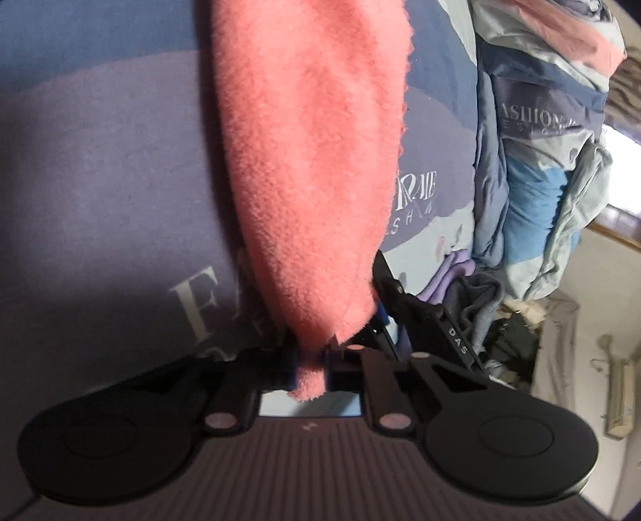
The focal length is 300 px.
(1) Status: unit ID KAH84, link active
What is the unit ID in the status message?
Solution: KAH84
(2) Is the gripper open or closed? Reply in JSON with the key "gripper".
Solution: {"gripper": "closed"}
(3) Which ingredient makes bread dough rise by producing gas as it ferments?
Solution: Yeast
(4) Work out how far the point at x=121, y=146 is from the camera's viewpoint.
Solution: 3.3 inches
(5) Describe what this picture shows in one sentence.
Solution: A black gripper pinches a fluffy coral-pink cloth over blue and grey printed bedding, with more bedding heaped up in the background.
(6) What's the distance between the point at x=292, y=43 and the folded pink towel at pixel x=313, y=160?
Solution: 2.1 inches
